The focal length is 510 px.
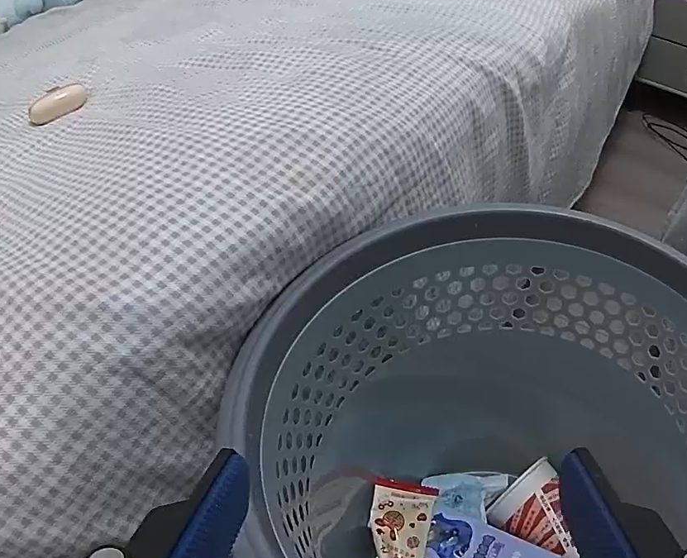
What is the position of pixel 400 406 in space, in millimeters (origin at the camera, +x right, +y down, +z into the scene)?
(38, 86, 337)

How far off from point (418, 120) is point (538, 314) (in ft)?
0.471

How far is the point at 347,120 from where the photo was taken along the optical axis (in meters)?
0.277

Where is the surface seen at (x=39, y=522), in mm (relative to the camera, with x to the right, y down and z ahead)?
(-113, 82, 144)

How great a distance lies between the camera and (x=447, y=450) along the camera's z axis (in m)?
0.386

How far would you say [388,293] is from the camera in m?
0.285

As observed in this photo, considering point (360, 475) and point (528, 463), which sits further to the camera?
point (528, 463)

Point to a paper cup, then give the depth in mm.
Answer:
[533, 503], 332 mm

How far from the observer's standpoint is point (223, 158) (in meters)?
0.246

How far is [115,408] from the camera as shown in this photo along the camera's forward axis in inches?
6.80

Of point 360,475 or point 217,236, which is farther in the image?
point 360,475

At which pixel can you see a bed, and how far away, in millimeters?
[236,173], 240 millimeters

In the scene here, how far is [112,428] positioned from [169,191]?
0.112m

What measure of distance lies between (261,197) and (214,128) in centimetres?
6.7

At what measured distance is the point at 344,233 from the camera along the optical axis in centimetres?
26.7

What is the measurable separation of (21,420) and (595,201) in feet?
3.610

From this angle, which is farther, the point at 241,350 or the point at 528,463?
the point at 528,463

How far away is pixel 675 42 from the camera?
1.145 meters

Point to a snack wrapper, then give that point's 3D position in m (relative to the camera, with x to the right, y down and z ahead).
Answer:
(401, 553), at (0.037, 0.191, 0.318)

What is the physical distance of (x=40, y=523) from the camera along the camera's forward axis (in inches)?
5.71
